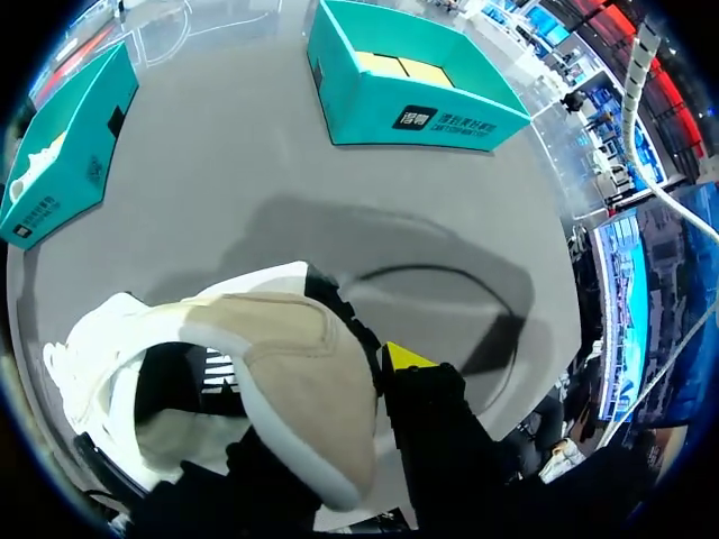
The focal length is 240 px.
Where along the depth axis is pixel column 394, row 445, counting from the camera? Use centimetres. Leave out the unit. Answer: 26.4
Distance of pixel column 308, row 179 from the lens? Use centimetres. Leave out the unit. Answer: 30.5
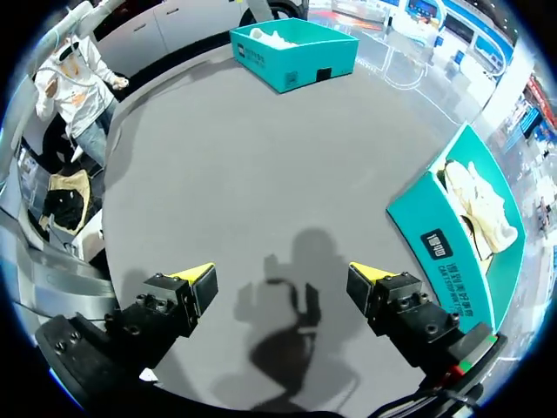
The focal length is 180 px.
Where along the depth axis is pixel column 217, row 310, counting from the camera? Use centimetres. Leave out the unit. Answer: 26.0
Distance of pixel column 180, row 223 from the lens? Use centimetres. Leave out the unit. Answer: 32.2
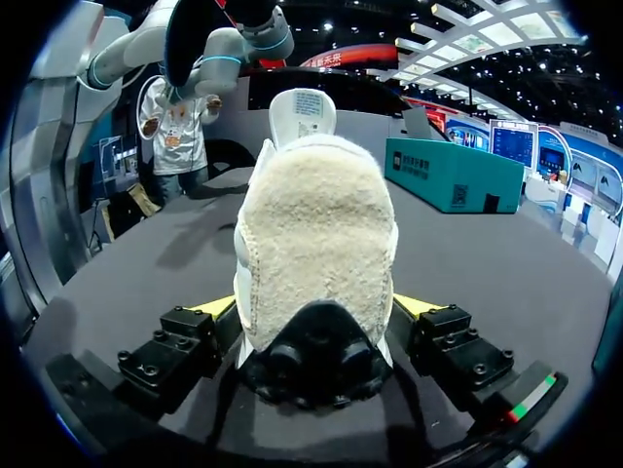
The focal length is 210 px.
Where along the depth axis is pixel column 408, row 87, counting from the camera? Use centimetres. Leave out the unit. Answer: 385.1
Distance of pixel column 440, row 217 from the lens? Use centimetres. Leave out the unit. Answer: 33.3
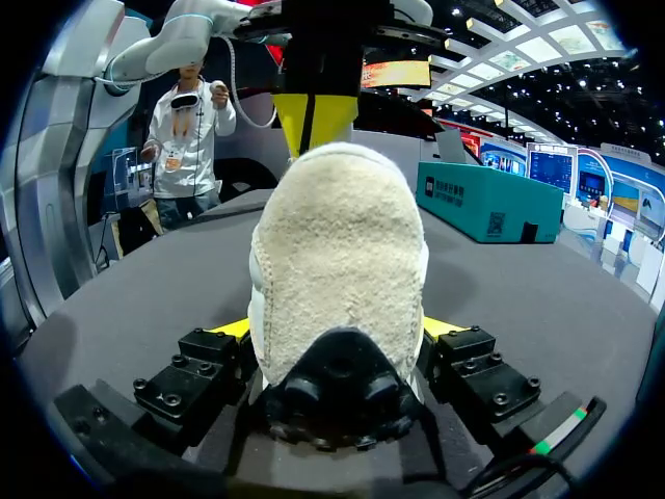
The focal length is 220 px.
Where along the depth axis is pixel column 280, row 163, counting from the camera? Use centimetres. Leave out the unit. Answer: 239.3
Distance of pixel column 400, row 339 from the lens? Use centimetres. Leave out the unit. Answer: 6.8
